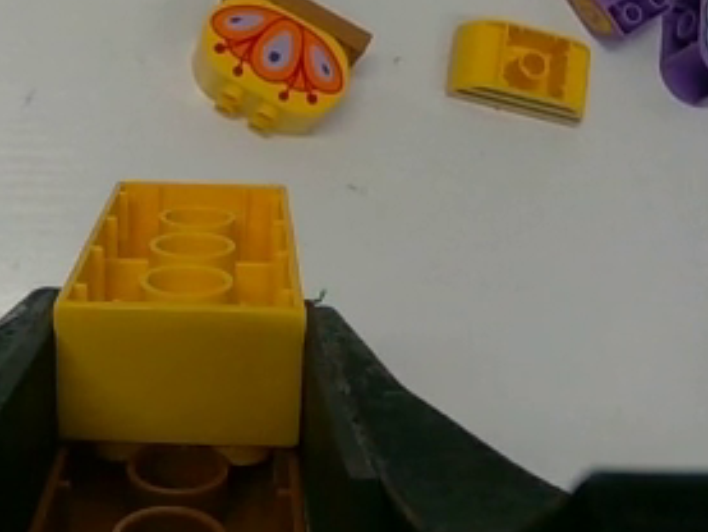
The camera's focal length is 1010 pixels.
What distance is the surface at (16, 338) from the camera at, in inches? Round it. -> 5 in
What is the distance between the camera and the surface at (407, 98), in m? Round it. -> 0.45 m
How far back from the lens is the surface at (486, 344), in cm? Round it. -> 44 cm
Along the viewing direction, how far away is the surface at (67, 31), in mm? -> 409 mm
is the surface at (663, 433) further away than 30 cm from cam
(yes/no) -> yes
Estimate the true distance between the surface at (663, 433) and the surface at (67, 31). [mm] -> 309 mm
